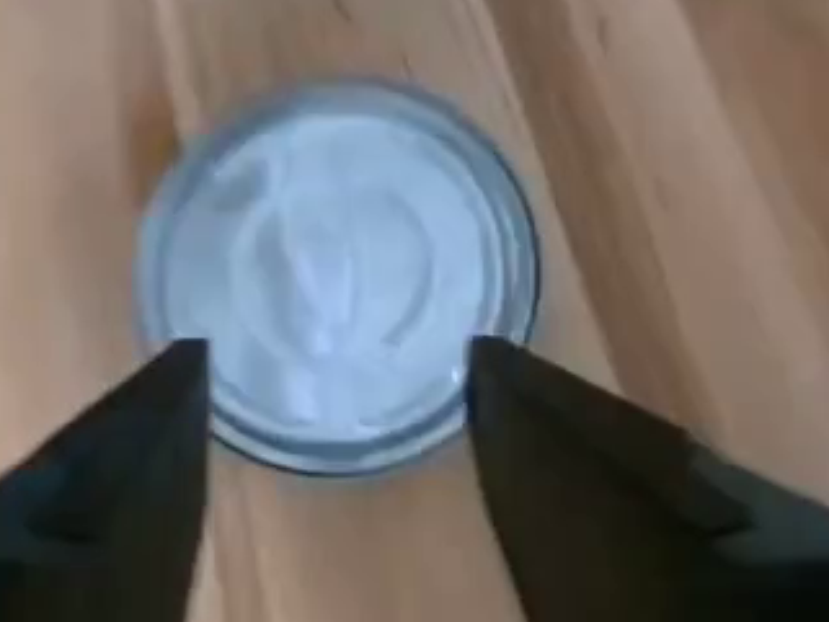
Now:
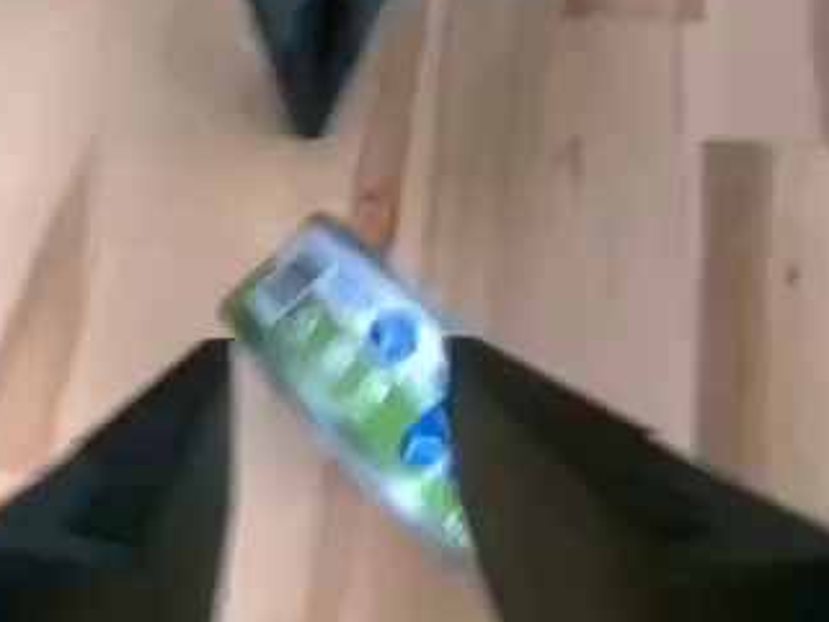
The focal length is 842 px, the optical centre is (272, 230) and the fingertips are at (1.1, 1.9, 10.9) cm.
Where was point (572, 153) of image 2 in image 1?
[335, 1]
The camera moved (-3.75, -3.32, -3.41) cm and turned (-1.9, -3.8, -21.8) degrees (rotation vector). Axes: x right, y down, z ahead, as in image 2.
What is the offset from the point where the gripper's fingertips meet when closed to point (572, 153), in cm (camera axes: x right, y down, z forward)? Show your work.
In image 1: (335, 1)
Lens distortion: small
Without the rotation = (335, 1) rotated by (1.9, 3.8, 21.8) degrees = (479, 20)
Shift in y = 20 - 153 = -133 px
Pixels from centre = 20 - 230 = -210 px
Depth = (focal length · move down - pixels from centre · move ahead) / shift = (842 · (-3.32) - (-210) · (-3.41)) / (-133) = (-2795.44 - 716.1) / (-133) = -3511.54 / (-133) = 26.4 cm
Right of the camera = (x - centre x) · depth / focal length = (572 - 272) · 26.4 / 842 = 9.4 cm
Down from the camera = (y - centre y) · depth / focal length = (153 - 230) · 26.4 / 842 = -2.4 cm
From the fingertips = (right, down, depth) - fingertips = (9.4, -2.4, 26.4) - (1.1, 1.9, 10.9) = (8.3, -4.3, 15.5) cm
Between the fingers? no
